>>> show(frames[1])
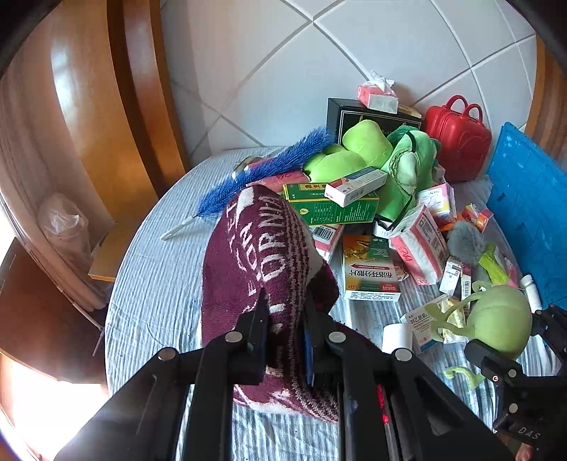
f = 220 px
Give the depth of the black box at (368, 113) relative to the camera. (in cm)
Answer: 47.6cm.
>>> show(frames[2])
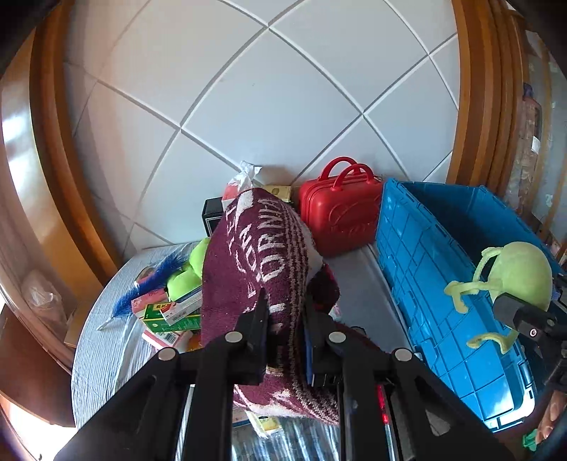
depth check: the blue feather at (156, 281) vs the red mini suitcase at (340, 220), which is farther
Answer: The red mini suitcase.
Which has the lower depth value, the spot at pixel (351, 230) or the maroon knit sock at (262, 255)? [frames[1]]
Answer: The maroon knit sock at (262, 255).
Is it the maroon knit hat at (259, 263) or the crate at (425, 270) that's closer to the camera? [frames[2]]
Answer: The maroon knit hat.
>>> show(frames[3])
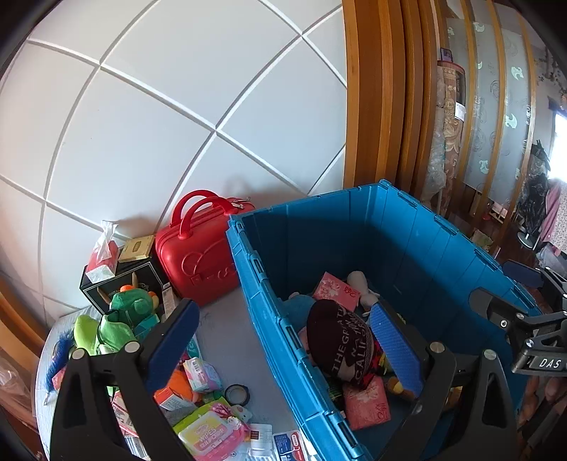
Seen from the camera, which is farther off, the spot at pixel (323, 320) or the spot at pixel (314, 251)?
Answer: The spot at pixel (314, 251).
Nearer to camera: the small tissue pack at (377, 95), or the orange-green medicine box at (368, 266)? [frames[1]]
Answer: The orange-green medicine box.
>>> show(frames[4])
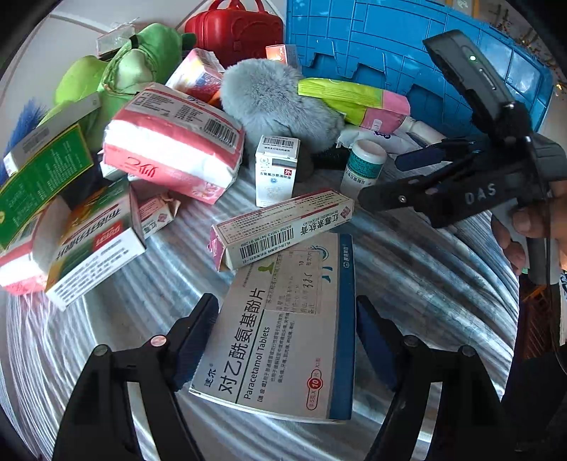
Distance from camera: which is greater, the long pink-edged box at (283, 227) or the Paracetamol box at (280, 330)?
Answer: The long pink-edged box.
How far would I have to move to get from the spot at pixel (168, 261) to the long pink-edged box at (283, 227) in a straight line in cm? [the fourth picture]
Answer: 10.6cm.
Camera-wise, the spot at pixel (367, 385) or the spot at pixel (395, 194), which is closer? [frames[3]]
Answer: The spot at pixel (367, 385).
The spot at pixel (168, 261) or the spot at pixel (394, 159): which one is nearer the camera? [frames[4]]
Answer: The spot at pixel (168, 261).
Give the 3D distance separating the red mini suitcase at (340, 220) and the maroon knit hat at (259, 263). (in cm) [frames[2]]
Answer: 53.2cm.
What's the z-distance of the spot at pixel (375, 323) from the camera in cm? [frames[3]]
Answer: 10.5cm.
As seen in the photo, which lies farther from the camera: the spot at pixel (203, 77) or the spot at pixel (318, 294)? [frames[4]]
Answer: The spot at pixel (203, 77).
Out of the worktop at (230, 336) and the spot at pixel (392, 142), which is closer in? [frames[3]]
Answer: The worktop at (230, 336).
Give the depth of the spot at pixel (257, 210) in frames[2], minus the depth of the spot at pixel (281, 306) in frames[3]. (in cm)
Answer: -9.8cm.
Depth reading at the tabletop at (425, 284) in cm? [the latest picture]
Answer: 16.7cm.
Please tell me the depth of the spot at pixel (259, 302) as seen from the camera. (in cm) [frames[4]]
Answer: 11.1cm.
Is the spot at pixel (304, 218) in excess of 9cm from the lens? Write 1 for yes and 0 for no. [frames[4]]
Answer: 1
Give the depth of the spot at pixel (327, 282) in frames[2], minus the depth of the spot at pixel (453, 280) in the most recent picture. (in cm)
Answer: -3.9cm.
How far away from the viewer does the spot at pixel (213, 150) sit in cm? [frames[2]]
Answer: 63.2cm.
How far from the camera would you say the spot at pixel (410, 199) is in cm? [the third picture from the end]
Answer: 40.0cm.
